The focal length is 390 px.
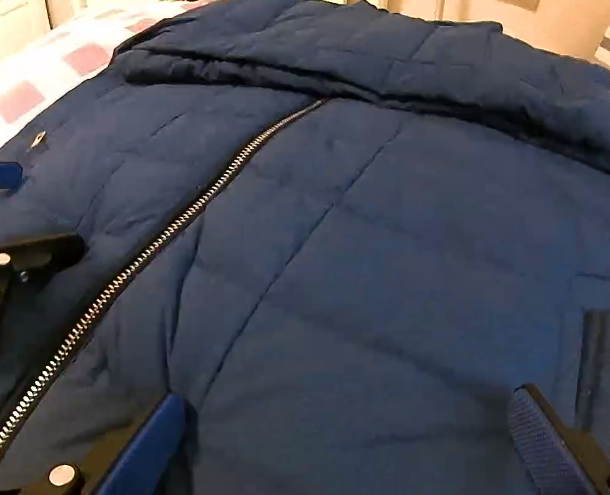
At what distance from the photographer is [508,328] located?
11.3cm

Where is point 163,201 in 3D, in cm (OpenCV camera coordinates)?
(-6.6, -2.2, 17.0)

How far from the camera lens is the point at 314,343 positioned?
0.366 feet

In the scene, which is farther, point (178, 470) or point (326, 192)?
point (326, 192)

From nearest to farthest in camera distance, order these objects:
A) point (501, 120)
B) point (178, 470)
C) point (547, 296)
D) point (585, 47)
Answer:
1. point (178, 470)
2. point (547, 296)
3. point (501, 120)
4. point (585, 47)

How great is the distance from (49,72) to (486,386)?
54.8cm

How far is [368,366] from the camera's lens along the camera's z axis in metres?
0.10

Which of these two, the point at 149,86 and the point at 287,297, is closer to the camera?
the point at 287,297

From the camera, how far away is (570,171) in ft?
0.57

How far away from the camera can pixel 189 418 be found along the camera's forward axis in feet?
0.32

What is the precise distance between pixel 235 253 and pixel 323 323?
43 millimetres

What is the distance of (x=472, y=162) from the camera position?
0.18 metres

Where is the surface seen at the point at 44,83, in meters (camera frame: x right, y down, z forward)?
(-0.327, -0.211, 0.369)

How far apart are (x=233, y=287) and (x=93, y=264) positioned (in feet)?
0.22

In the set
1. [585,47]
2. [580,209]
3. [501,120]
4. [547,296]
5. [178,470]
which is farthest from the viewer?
[585,47]

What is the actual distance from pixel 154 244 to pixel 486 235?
0.437 feet

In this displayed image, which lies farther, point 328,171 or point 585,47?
point 585,47

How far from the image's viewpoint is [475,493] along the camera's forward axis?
0.08 m

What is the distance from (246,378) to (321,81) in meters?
0.20

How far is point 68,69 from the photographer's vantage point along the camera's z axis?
0.39 m

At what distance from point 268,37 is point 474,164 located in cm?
19.4

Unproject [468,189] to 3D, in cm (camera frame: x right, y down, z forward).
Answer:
(7.2, -2.7, 16.1)

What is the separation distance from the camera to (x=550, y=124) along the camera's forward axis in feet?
0.59
